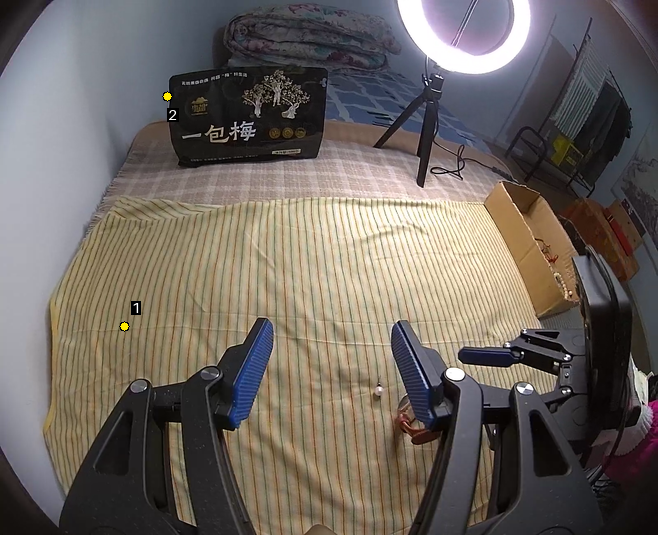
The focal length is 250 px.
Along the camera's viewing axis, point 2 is 430 mm out.
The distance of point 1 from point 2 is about 566 mm.
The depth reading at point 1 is 182 mm.
